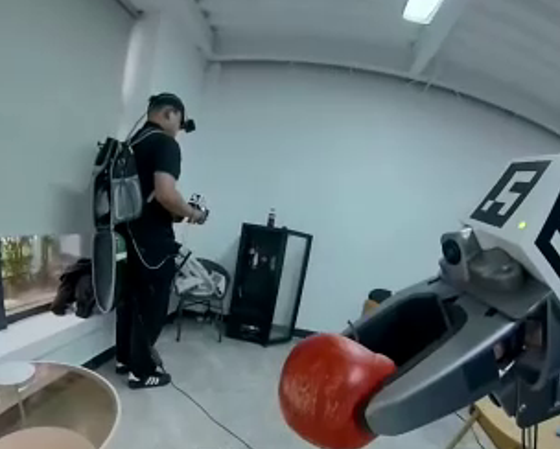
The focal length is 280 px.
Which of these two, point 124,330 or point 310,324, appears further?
point 310,324

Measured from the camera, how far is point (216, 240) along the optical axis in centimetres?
295.0

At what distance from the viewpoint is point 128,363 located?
1461 millimetres

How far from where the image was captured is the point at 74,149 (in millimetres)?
1518

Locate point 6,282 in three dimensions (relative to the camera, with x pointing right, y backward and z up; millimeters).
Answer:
(-1573, -1135, -214)

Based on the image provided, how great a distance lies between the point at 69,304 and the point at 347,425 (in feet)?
6.40

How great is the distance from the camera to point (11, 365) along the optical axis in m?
0.62

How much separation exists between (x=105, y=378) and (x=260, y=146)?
260.5 centimetres

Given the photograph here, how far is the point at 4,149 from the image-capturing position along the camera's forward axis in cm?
101.7

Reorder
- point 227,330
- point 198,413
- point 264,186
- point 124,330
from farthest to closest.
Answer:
point 264,186
point 227,330
point 124,330
point 198,413

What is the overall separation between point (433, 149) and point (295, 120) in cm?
144.3

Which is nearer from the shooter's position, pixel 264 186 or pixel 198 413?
pixel 198 413

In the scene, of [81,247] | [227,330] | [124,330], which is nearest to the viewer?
[124,330]

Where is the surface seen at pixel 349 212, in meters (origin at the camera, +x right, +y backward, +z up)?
(0.692, -2.938, 0.132)

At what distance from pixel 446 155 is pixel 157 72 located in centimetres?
281.8

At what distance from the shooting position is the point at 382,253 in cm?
288.5

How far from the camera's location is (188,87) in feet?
9.08

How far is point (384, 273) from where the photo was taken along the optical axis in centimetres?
286.3

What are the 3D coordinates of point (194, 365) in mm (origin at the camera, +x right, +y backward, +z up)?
(-626, -1823, -1038)

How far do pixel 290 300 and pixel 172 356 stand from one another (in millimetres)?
1306

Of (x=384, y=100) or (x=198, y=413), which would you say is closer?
(x=198, y=413)

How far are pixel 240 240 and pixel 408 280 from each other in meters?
1.76

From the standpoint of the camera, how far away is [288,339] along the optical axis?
2.69 meters
